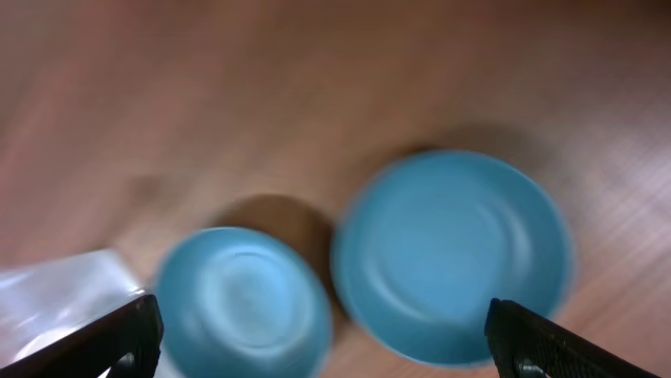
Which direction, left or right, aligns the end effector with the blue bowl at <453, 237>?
Should be right.

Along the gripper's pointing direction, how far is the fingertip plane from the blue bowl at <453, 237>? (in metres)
Looks like 0.22 m.

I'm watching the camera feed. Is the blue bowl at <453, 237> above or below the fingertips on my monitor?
In the picture, the blue bowl at <453, 237> is above the fingertips.

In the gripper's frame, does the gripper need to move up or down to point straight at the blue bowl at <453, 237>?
Shift down.

